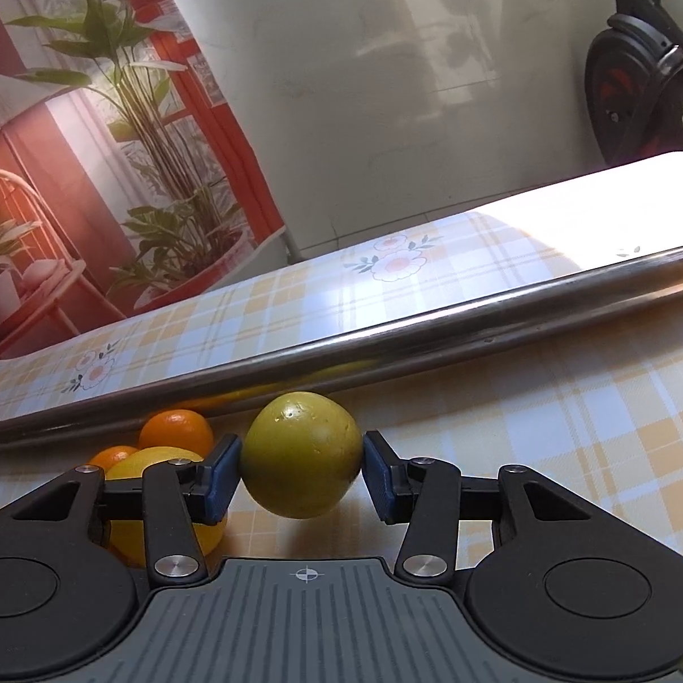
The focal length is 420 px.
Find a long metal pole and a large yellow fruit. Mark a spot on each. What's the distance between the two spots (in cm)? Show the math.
Long metal pole: at (517, 316), depth ≈ 17.6 cm
Large yellow fruit: at (300, 459), depth ≈ 12.6 cm
Offset across the image ≈ 11.0 cm
Depth offset = 17.6 − 12.6 = 5.0 cm
Straight-line distance = √(offset across the image² + depth offset²) = √(11.0² + 5.0²) = 12.1 cm
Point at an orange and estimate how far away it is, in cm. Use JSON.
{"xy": [181, 428], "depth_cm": 20.2}
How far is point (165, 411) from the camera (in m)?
0.23
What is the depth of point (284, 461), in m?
0.13
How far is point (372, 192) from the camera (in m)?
1.24
